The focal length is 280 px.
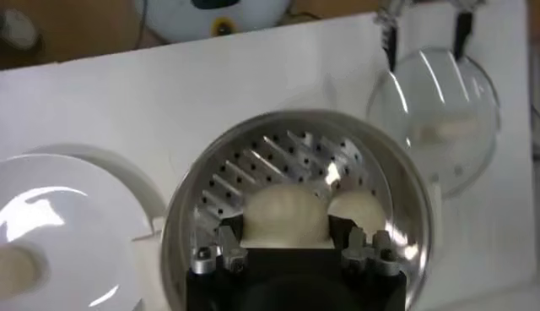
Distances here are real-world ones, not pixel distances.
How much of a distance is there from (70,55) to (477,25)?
1285mm

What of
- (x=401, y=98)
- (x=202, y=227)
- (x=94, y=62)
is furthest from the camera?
(x=401, y=98)

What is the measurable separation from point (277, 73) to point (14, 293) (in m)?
0.551

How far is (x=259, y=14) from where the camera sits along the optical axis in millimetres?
900

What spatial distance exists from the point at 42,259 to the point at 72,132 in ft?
0.697

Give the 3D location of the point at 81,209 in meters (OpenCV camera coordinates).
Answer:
(-0.311, 0.085, 0.445)

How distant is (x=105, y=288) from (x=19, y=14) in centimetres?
108.8

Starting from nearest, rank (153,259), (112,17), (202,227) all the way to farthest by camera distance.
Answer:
(153,259) → (202,227) → (112,17)

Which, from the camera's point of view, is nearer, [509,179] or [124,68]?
[124,68]

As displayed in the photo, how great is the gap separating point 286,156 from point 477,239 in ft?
1.655

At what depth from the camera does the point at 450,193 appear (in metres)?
0.551

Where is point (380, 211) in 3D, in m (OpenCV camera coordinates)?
(0.136, 0.069, 0.347)

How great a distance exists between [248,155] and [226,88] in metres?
0.178

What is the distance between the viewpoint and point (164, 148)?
1.515 feet

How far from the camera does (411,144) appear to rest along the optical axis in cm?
52.6

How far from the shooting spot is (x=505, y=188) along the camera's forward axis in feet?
1.873

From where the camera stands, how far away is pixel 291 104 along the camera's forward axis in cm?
48.3

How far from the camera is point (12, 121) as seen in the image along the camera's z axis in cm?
42.5

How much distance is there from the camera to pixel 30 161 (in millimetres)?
414

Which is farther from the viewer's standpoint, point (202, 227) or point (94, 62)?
point (94, 62)

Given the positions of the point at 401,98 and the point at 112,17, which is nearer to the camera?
the point at 401,98

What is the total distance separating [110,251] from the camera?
0.457 m

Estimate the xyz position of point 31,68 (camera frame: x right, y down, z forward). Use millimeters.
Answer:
(-371, -135, 421)
